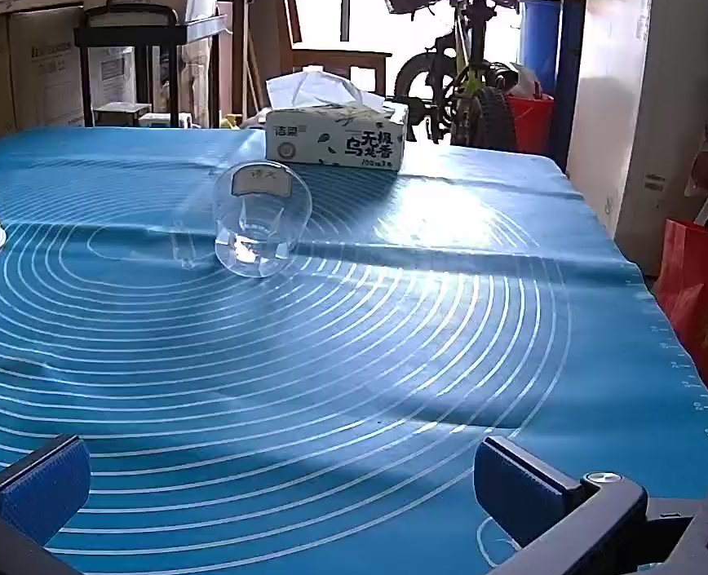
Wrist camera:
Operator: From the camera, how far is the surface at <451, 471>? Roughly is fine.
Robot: 23 centimeters
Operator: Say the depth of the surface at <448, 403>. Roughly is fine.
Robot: 26 centimeters
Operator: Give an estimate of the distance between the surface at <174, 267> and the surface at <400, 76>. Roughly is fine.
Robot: 154 centimeters
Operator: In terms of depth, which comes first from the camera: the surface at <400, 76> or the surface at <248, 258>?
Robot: the surface at <248, 258>
